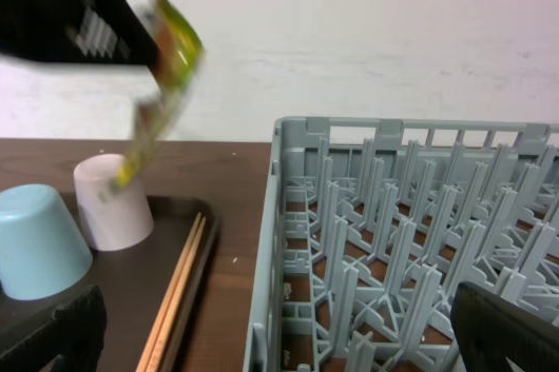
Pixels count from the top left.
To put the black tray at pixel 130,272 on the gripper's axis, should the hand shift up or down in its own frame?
It's down in the gripper's frame.

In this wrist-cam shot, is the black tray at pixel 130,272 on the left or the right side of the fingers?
Should be left.

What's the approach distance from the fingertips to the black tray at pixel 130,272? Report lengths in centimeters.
I'd say 19.5 cm.

